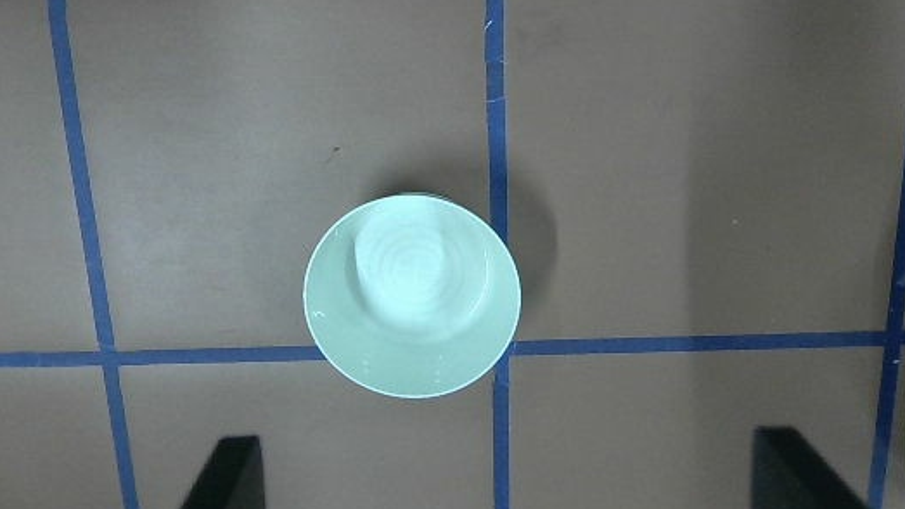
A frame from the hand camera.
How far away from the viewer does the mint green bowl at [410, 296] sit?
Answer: Around 483 millimeters
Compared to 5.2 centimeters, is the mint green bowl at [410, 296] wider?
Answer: Yes
